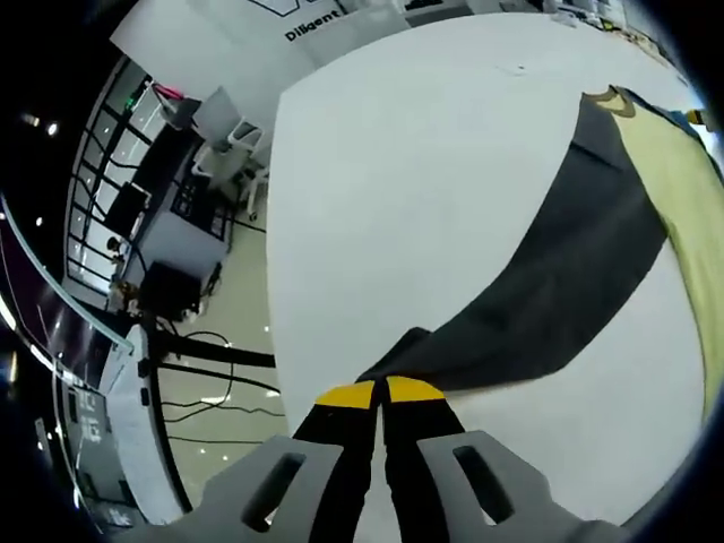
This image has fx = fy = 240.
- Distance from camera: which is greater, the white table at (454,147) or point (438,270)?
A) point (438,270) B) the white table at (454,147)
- B) the white table at (454,147)
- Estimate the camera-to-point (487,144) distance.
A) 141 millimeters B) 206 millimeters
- B) 206 millimeters
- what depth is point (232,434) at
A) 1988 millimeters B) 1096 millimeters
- B) 1096 millimeters
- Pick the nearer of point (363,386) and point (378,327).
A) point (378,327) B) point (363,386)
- B) point (363,386)
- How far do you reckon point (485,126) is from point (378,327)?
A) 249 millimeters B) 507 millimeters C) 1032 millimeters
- A) 249 millimeters
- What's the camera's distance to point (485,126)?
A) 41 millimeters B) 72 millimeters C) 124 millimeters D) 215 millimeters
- D) 215 millimeters
